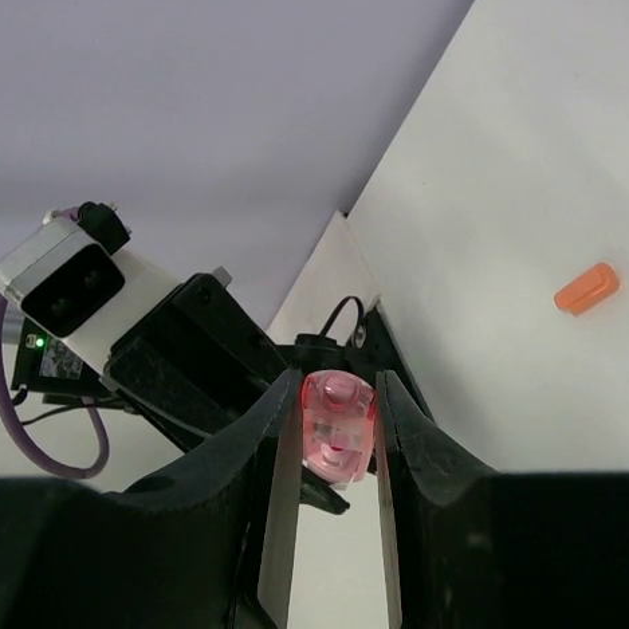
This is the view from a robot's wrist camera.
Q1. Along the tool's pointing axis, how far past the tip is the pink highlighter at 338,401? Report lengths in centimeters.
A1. 1.4 cm

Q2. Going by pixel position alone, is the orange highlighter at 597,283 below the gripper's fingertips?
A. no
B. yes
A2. A

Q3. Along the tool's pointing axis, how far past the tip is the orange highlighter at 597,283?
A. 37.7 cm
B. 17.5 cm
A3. B

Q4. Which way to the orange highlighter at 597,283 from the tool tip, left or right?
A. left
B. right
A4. B

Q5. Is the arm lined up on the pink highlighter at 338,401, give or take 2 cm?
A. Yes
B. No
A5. B

